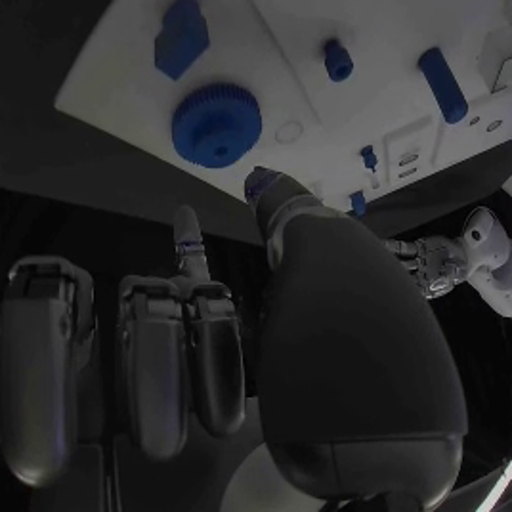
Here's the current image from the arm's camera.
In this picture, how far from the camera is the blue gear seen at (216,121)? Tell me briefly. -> Close to 153 mm.
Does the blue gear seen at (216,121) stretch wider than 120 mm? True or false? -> False
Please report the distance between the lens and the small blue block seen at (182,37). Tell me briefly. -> 86 mm from the camera.
